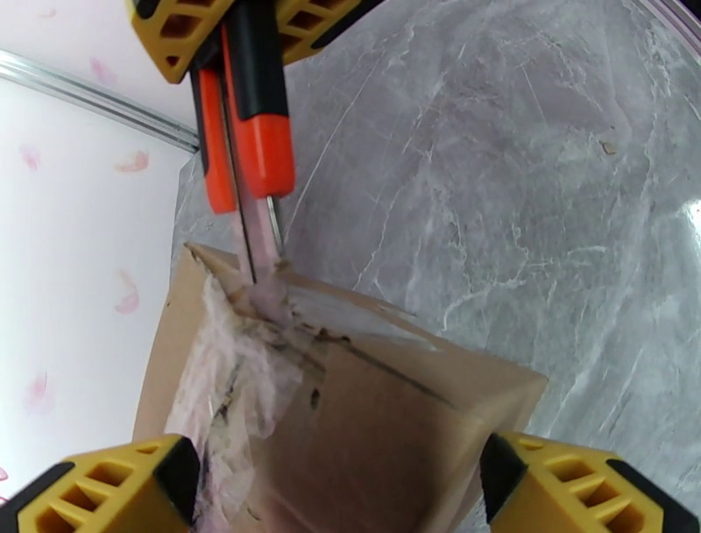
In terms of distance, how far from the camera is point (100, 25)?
0.352 meters

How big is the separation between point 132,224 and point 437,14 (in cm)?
51.2

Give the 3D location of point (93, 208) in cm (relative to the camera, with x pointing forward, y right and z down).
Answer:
(45.4, -37.7, -10.1)

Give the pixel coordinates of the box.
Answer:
(385, 412)

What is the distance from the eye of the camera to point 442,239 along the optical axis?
0.254 meters

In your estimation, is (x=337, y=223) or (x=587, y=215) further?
(x=337, y=223)

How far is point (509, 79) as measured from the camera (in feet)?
0.777

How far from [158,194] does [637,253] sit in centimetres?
63.9

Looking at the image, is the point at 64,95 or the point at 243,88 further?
the point at 64,95

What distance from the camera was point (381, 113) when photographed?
31.8cm

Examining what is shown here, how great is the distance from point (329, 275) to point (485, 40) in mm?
257

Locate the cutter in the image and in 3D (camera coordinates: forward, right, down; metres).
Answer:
[254, 132], at (0.082, -0.021, -0.034)

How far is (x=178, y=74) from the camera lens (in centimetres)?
9.4

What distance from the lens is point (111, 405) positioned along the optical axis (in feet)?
1.294

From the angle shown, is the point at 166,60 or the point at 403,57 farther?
the point at 403,57

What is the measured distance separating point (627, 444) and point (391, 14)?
45.9cm

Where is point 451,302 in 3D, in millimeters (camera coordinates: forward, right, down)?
(240, 73, 19)

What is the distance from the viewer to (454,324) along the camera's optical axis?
236mm

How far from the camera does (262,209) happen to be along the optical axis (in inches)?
3.53
